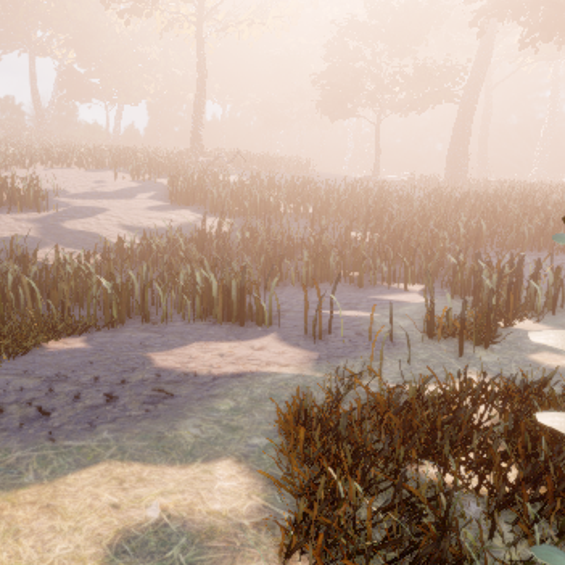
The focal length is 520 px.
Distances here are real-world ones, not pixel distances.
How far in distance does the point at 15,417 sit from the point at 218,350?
142 inches

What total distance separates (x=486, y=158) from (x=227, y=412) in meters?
58.7

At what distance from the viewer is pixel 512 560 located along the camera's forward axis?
12.4ft

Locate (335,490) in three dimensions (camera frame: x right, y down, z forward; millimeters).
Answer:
(413, 1753, 4412)

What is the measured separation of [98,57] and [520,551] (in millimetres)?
74110

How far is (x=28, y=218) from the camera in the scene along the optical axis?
1804 centimetres

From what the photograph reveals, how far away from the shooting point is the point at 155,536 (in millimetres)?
3704

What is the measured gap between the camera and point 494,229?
1991 cm

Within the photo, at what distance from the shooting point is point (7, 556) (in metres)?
3.31

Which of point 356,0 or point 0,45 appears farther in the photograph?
point 0,45

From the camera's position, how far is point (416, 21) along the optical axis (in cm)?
3736

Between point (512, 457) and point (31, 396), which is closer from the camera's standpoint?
point (512, 457)

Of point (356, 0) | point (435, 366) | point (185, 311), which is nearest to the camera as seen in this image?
point (435, 366)

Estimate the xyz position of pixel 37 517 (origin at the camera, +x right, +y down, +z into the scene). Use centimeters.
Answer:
(-195, 188, 376)

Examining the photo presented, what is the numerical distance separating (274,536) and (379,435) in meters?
1.81

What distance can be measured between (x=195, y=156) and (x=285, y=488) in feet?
111

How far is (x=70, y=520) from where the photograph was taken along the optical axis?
3772mm

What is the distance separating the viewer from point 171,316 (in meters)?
10.4

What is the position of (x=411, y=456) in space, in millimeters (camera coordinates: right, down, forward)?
(1153, 1637, 5049)

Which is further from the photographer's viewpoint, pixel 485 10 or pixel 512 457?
pixel 485 10

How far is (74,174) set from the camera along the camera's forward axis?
29.8 meters

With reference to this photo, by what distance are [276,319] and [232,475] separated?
6264 mm

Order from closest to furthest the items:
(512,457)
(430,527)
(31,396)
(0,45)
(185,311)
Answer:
(430,527) → (512,457) → (31,396) → (185,311) → (0,45)
